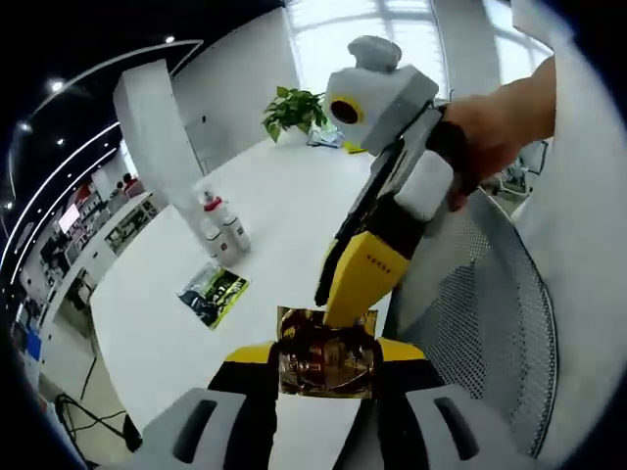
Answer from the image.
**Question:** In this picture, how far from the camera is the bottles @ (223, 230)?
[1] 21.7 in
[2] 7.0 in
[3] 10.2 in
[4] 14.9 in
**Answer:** [4] 14.9 in

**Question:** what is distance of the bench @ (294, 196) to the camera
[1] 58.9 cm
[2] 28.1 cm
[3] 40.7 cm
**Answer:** [1] 58.9 cm

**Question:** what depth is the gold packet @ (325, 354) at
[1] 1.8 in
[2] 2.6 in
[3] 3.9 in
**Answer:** [3] 3.9 in

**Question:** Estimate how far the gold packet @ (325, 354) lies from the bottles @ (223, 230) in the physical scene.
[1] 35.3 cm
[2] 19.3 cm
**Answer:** [1] 35.3 cm

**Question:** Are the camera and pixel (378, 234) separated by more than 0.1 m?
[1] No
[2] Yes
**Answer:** [1] No

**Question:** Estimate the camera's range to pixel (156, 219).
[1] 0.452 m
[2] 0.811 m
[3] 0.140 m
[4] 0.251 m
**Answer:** [2] 0.811 m

